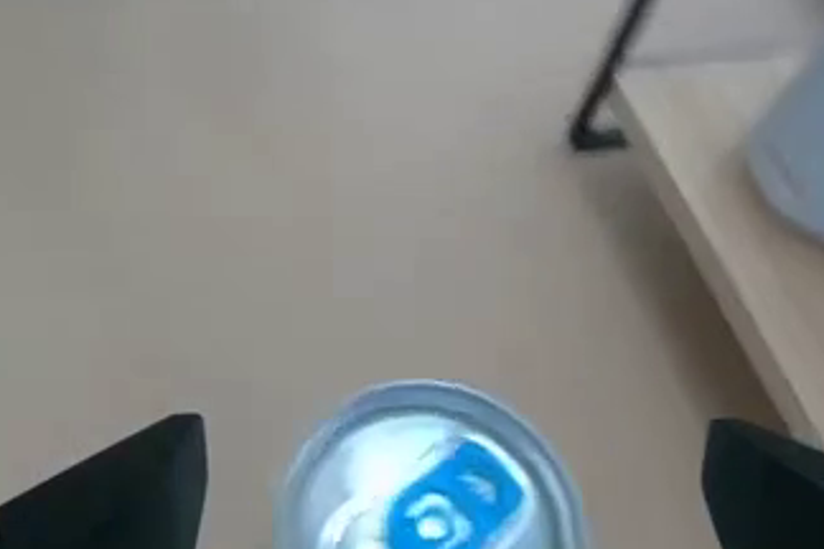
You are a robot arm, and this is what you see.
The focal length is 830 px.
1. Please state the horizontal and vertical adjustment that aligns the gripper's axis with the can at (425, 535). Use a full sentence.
It's 0.4 centimeters left and 2.7 centimeters down in the gripper's frame.
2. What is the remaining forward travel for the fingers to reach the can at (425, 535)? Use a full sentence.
To be level with the can at (425, 535), the gripper must still advance 1.9 centimeters.
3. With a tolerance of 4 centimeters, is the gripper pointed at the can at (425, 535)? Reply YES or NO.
YES
